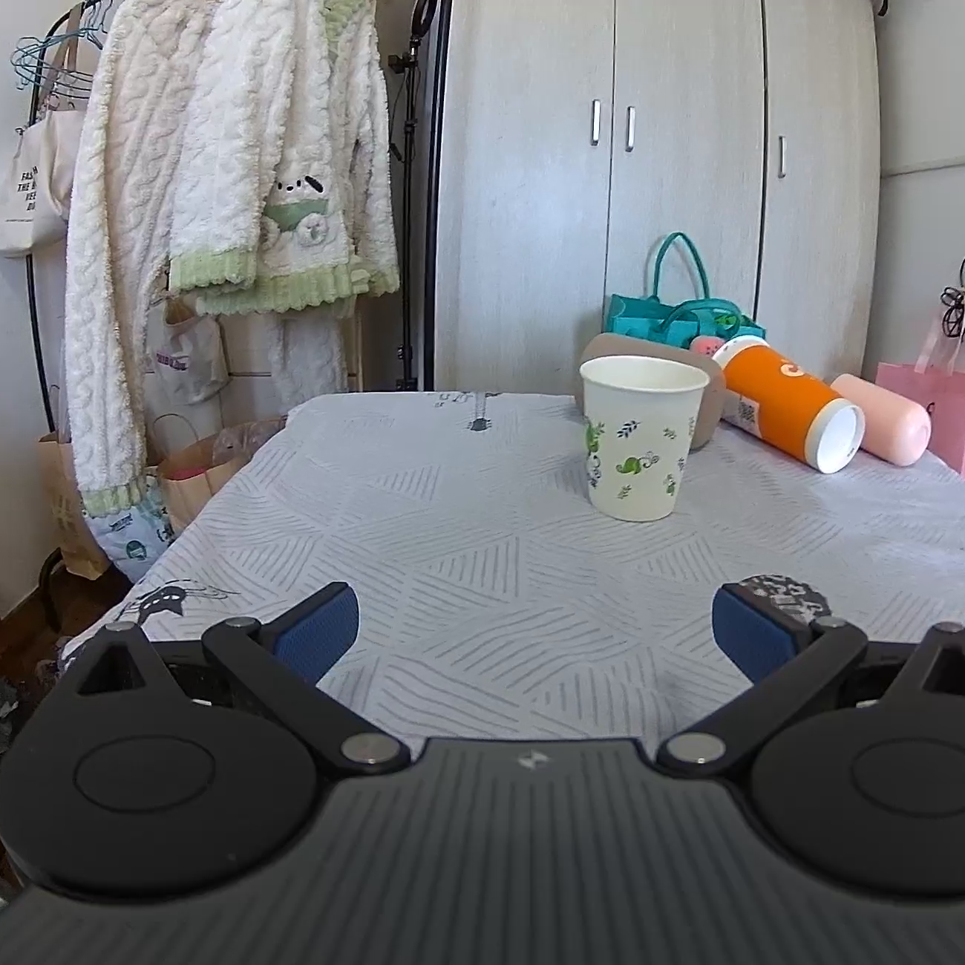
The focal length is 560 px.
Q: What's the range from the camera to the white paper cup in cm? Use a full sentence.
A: The distance between the lens and the white paper cup is 26.6 centimeters.
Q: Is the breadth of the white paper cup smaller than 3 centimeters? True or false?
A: False.
